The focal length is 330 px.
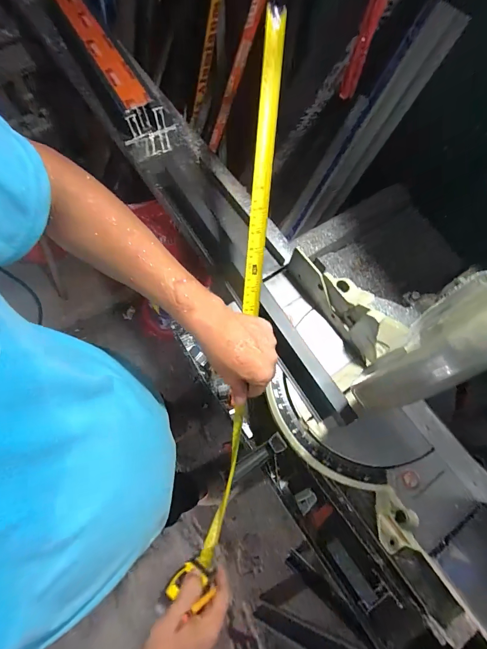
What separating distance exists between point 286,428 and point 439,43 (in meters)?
0.677

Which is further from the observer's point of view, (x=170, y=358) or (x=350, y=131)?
(x=170, y=358)

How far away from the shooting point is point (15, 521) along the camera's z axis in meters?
0.219

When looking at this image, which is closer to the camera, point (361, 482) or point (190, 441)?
point (361, 482)

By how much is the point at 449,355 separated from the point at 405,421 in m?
0.419

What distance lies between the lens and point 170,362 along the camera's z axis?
4.882 feet

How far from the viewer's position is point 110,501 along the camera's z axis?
30.2 centimetres

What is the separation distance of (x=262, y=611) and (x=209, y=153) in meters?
1.422

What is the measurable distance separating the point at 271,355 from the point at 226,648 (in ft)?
4.134

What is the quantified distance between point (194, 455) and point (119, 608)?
557 mm

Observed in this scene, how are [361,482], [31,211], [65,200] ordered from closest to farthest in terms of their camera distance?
[31,211], [65,200], [361,482]

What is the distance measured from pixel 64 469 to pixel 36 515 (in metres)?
0.033

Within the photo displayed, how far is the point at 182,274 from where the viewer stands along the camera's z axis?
1.210 ft

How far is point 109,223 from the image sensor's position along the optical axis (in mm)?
335

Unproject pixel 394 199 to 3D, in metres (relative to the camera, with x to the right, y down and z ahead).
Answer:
(0.312, -0.261, 0.678)

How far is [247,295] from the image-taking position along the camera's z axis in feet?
1.440

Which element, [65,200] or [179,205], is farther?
[179,205]

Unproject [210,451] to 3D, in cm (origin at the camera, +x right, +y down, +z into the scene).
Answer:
(-12.8, 48.9, 127.9)

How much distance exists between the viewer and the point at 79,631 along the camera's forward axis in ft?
3.747

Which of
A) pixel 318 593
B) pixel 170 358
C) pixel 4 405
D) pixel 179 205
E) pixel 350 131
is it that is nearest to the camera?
pixel 4 405

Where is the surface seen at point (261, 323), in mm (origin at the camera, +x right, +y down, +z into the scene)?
(23, -2, 418)

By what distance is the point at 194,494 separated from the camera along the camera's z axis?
1194 mm

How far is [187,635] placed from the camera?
40.2 cm
